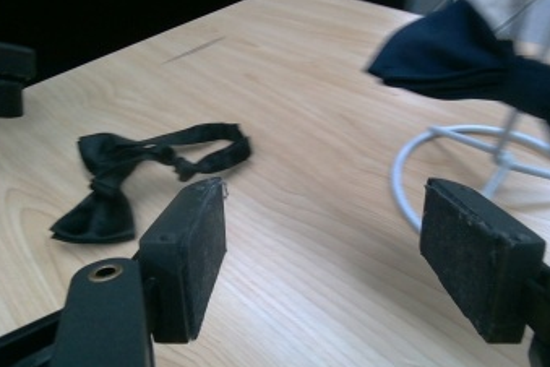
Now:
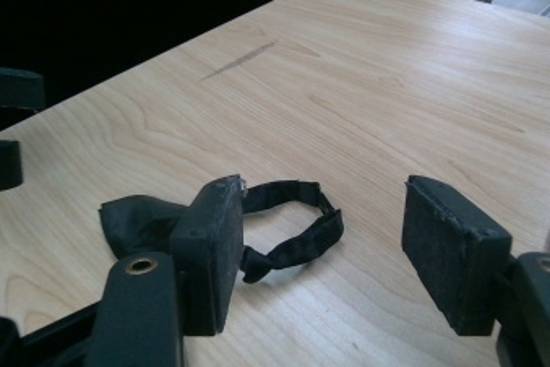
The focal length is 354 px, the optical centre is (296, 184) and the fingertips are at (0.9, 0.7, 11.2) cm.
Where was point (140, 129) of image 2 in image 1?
[110, 97]
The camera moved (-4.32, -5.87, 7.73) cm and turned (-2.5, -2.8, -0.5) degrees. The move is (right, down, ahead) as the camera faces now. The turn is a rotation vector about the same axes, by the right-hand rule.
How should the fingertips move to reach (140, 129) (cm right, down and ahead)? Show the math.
Same point in image 1: (110, 97)
Lens distortion: small
Corrected for the turn = (110, 97) rotated by (2.5, 2.8, 0.5) degrees = (130, 81)
Parallax in y = 81 - 129 = -48 px
Pixels from centre = 81 - 184 = -103 px
Depth = (focal length × move down - pixels from centre × move ahead) / parallax = (354 × (-5.87) - (-103) × 7.73) / (-48) = (-2077.98 - (-796.19)) / (-48) = -1281.79 / (-48) = 26.7 cm
Right of the camera = (x - centre x) × depth / focal length = (140 - 296) × 26.7 / 354 = -11.8 cm
Down from the camera = (y - centre y) × depth / focal length = (129 - 184) × 26.7 / 354 = -4.1 cm
From the fingertips = (right, down, depth) - fingertips = (-11.8, -4.1, 26.7) - (0.9, 0.7, 11.2) = (-12.7, -4.8, 15.5) cm
Between the fingers? no
